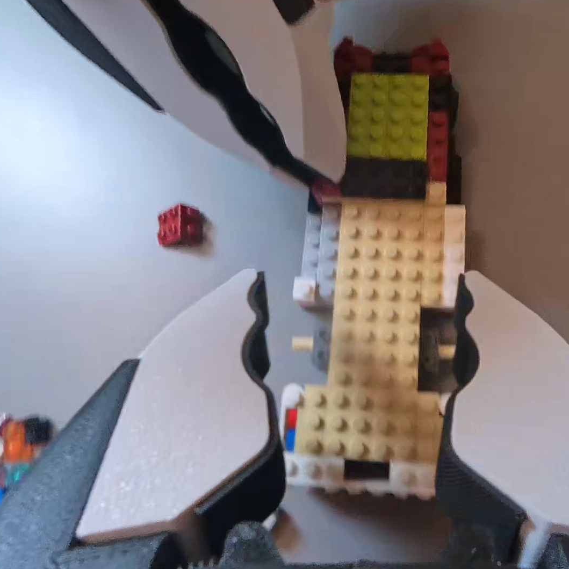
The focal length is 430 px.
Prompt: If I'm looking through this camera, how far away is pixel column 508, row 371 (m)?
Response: 0.081

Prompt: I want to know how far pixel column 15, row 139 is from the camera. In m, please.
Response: 0.237

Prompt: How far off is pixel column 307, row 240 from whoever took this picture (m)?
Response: 0.183

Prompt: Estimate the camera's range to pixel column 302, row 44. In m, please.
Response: 0.125

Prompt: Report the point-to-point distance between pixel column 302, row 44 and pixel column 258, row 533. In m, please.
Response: 0.120

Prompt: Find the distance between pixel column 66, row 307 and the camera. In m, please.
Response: 0.208

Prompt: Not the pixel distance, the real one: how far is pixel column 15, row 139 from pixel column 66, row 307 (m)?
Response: 0.090

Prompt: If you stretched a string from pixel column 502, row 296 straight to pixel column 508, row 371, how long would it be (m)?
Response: 0.030

